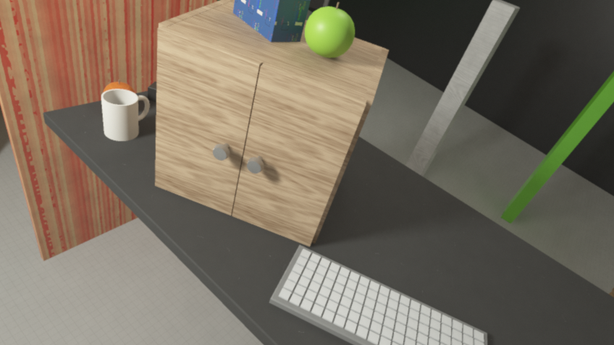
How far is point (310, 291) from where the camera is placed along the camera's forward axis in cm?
61.2

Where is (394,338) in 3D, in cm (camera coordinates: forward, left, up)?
(58.4, -13.6, -25.9)

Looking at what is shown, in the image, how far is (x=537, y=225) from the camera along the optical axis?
230.9 cm

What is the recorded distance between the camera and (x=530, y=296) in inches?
29.85

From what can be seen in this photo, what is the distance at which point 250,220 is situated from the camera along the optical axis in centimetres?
70.9

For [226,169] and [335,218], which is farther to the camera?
[335,218]

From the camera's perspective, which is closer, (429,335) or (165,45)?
(165,45)

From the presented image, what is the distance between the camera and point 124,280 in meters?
1.343

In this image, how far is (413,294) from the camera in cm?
68.5

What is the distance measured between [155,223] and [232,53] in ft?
1.077

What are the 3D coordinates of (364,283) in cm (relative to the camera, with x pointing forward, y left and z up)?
(65.4, -10.1, -19.4)

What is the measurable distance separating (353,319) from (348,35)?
17.61 inches

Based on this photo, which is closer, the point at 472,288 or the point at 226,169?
the point at 226,169

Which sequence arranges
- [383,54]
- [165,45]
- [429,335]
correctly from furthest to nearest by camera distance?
[383,54] > [429,335] > [165,45]

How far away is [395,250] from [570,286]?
1.344ft

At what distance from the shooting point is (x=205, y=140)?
63.4 cm

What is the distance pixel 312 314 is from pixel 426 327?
19.3cm

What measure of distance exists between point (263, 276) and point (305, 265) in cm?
7.6

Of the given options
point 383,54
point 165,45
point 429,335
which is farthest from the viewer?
point 383,54

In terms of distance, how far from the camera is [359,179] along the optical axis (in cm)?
92.2

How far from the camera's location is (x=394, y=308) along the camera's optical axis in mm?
628

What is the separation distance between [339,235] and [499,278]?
347 millimetres

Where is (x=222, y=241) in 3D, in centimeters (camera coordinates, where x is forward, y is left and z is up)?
(66.6, 15.0, -12.4)
